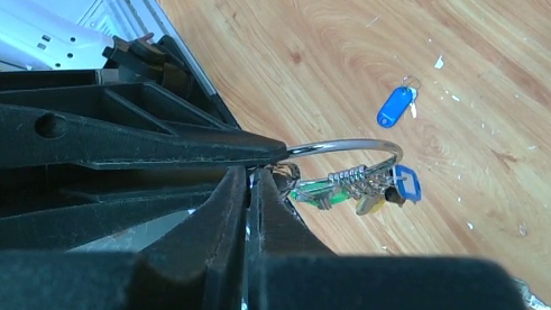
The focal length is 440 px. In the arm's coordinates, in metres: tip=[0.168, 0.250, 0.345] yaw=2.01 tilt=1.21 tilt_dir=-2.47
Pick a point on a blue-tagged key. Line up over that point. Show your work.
Blue-tagged key: pixel (403, 97)
Spot straight below the gripper: (438, 221)
Offset right in the picture ≈ -0.023 m
Offset up in the picture ≈ 0.130 m
Picture right, in the arm's axes = (cos(yaw), sin(yaw)) = (cos(2.01), sin(2.01)) = (-0.425, 0.905)
Picture up, in the arm's axes = (-sin(yaw), cos(yaw)) = (-0.905, -0.425)
Move = offset right × picture right + offset up × picture up = -0.023 × (-0.425, 0.905) + 0.130 × (-0.905, -0.425) = (-0.108, -0.076) m
Goal = tip + move = (0.168, 0.250) + (-0.108, -0.076) = (0.060, 0.174) m
Distance to move = √((-0.108)² + (-0.076)²) = 0.132 m
Lined up before the move (within 0.02 m)? 0.132 ≥ 0.02, so no
